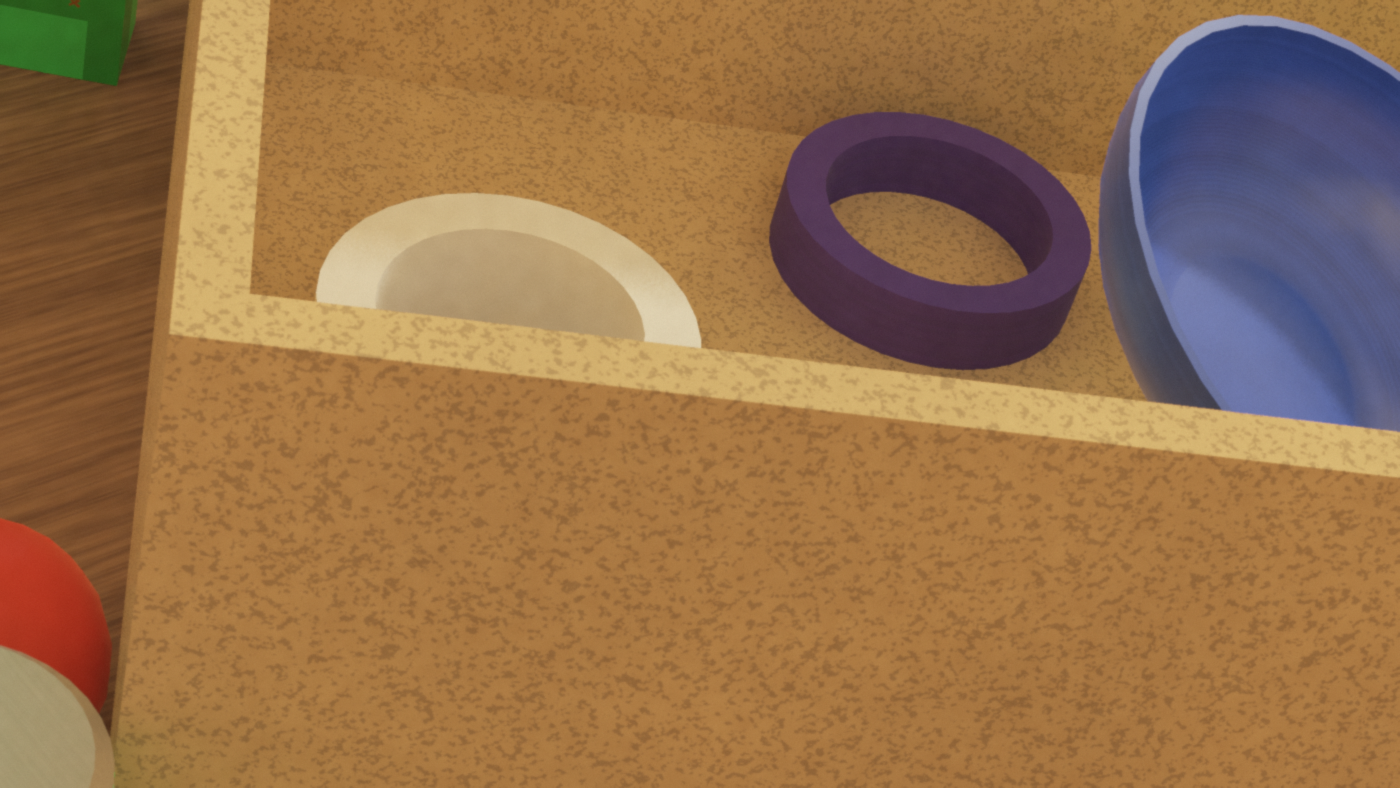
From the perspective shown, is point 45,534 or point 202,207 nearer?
point 202,207

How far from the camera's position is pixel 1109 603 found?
0.551 metres

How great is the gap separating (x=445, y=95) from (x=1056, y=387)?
22.4 centimetres

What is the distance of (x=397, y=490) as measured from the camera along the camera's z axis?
515mm

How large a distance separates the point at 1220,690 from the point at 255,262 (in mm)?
375

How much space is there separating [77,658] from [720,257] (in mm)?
306

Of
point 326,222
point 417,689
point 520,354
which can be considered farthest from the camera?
point 326,222

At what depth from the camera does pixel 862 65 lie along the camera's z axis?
0.935 m

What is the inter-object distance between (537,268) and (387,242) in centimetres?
4.8

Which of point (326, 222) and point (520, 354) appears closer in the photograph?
point (520, 354)

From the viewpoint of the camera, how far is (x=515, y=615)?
54.0cm

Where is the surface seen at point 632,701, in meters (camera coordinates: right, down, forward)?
(-0.014, 0.062, 0.560)

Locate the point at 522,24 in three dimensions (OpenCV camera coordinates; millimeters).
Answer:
(-58, -121, 913)

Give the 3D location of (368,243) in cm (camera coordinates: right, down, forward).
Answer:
(-9.3, -4.2, 78.3)

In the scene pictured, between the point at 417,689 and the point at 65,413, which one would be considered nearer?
the point at 417,689

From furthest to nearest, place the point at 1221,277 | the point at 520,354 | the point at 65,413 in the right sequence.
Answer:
the point at 65,413
the point at 1221,277
the point at 520,354

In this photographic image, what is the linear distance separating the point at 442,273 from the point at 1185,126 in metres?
0.219

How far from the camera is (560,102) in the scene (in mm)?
936

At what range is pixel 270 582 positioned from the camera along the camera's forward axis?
1.736 ft

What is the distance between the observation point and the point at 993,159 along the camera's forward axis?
92.5 centimetres

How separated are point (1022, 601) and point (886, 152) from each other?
0.397 metres

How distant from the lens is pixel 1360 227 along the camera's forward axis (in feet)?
2.472

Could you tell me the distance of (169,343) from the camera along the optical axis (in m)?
0.487
